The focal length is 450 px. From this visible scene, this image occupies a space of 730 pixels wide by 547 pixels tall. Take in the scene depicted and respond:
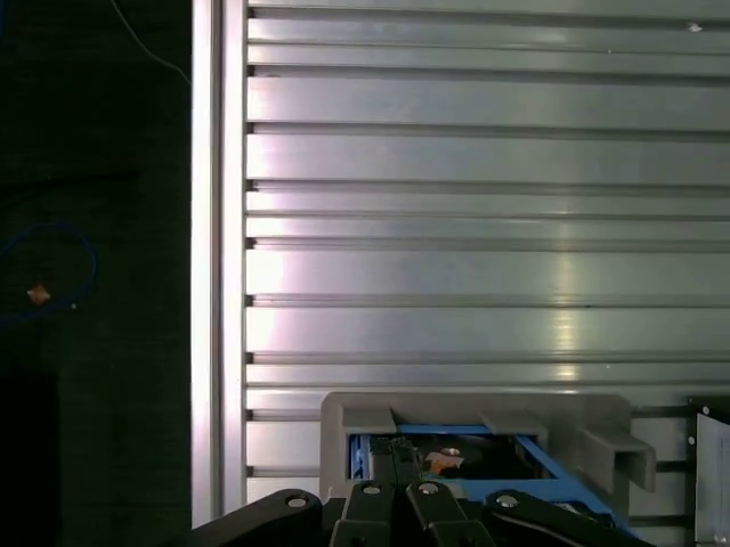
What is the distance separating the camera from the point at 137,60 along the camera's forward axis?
3.661 ft

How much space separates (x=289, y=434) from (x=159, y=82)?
43.46 inches

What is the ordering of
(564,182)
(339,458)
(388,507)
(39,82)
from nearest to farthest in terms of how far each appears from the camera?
(388,507) < (339,458) < (564,182) < (39,82)

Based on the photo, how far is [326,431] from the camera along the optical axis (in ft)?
1.01

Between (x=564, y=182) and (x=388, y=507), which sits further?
(x=564, y=182)

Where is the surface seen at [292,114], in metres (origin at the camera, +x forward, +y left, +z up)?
(0.312, 0.050, 0.114)

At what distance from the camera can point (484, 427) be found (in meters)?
0.30

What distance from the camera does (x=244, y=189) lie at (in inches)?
12.30

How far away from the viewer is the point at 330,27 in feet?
1.02

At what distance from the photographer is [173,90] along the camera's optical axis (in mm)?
1118

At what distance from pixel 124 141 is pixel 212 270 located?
1005 millimetres

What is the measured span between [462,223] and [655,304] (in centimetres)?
15.2

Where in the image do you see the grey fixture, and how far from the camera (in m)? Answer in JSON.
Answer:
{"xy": [479, 414], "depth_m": 0.311}

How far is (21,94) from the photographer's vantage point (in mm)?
1112

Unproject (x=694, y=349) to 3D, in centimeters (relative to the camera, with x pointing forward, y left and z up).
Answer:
(32.3, -23.8, -5.1)

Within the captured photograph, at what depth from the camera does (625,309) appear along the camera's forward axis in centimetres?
32.1

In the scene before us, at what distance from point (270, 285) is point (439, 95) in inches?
6.99

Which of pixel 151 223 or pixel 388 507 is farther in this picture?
pixel 151 223
